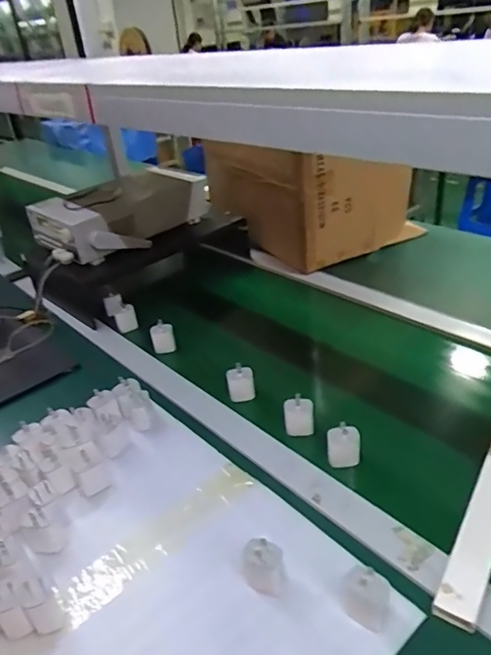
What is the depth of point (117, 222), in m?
1.09
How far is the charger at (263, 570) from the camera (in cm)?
54.1
